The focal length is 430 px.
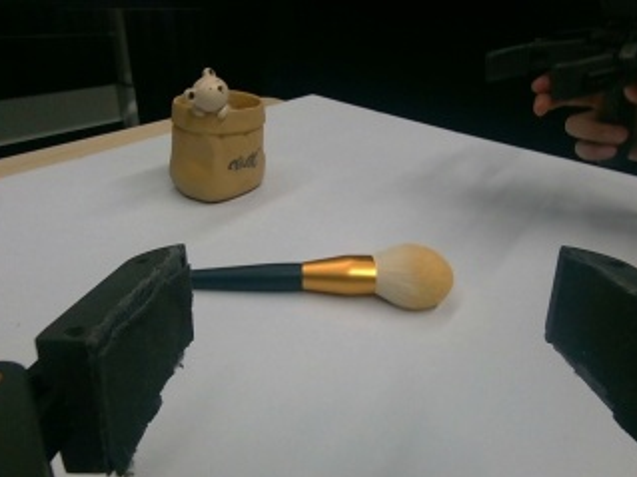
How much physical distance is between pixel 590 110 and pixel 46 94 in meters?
1.71

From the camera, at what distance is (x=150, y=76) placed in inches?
68.32

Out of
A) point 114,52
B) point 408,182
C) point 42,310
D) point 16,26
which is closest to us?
point 42,310

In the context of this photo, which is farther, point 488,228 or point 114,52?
point 114,52

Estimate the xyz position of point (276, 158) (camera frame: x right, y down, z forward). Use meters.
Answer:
(-0.045, -0.086, 0.470)

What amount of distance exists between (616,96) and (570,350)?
1.143 feet

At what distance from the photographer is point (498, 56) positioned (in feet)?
1.21

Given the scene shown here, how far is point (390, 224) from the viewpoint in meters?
0.37

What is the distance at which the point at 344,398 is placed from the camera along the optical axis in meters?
0.22

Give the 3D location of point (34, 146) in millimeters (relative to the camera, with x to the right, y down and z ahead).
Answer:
(-1025, -332, 1590)

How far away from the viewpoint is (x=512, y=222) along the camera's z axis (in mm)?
391

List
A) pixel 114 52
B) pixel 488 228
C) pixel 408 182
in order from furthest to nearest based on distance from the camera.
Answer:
1. pixel 114 52
2. pixel 408 182
3. pixel 488 228

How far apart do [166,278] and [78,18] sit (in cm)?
180.0

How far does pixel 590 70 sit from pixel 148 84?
1762 millimetres

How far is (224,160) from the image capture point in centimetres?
35.9

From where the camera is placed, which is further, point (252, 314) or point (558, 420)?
point (252, 314)

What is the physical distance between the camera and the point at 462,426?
20.8 cm

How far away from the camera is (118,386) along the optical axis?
0.06m

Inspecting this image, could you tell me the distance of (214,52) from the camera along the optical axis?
5.915ft

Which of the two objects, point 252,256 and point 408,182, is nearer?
point 252,256

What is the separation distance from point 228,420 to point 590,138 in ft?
1.21

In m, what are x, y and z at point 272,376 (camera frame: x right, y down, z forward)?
(-0.024, 0.072, 0.225)

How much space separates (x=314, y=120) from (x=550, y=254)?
35.6 centimetres
